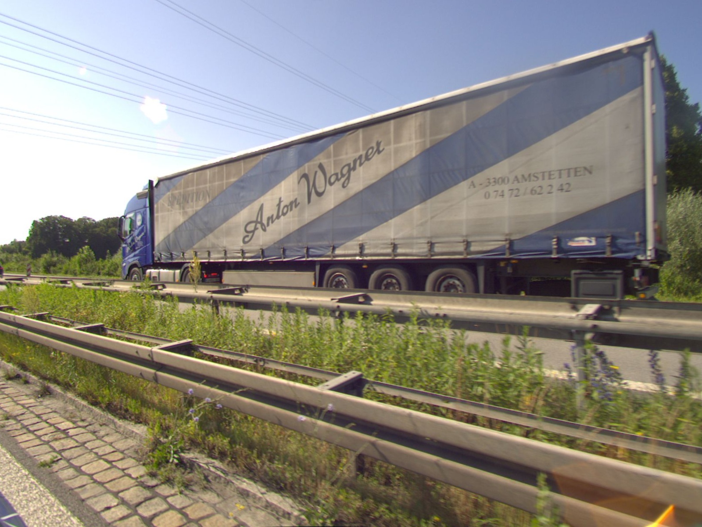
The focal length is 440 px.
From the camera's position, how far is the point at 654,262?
6688mm

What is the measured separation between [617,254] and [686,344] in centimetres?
409

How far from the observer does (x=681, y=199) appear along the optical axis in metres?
6.04

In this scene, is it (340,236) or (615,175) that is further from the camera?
(340,236)

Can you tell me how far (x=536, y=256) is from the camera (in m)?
7.09

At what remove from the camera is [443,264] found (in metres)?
8.66

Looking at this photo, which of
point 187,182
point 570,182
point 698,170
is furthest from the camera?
point 187,182

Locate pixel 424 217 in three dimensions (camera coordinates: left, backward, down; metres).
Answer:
(-1.35, -8.28, -0.84)

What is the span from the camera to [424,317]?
3524mm

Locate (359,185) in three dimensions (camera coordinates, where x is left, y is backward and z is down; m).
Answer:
(-0.15, -9.20, -1.58)

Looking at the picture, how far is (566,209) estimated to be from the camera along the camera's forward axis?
22.5 ft

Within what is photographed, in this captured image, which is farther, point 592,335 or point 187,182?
point 187,182

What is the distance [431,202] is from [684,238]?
369 centimetres

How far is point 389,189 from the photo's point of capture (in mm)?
8777

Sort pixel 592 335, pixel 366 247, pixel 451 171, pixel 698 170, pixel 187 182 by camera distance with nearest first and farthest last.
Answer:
pixel 592 335 < pixel 698 170 < pixel 451 171 < pixel 366 247 < pixel 187 182

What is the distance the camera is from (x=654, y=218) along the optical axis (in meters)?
6.20

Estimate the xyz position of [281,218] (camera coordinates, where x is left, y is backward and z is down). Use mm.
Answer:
(1709, -10563, -1071)

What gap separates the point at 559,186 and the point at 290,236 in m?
5.90

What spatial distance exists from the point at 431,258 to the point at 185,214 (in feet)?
29.5

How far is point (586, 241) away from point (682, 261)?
1284mm

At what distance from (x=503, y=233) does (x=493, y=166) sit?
1.11 m

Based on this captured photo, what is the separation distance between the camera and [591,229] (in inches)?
262

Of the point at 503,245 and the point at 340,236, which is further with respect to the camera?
the point at 340,236
